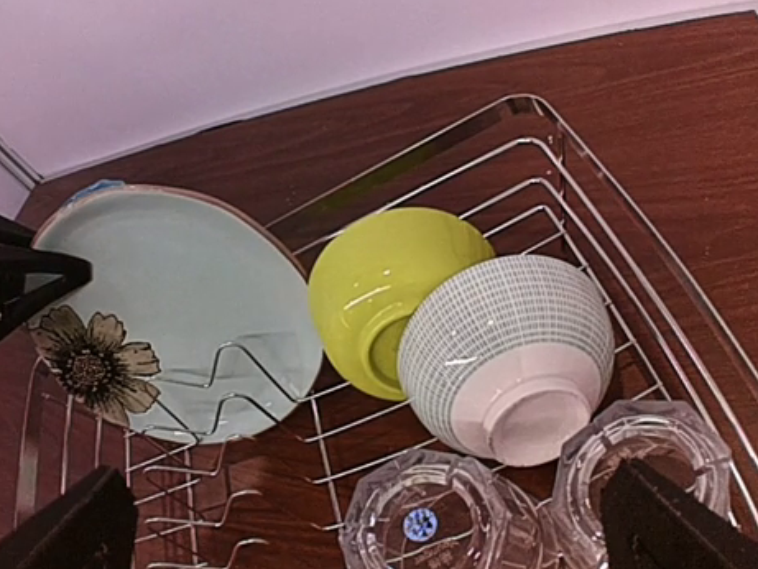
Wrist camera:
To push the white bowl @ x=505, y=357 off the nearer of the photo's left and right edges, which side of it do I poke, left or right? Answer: Left.
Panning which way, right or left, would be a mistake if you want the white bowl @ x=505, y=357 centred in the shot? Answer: Left.
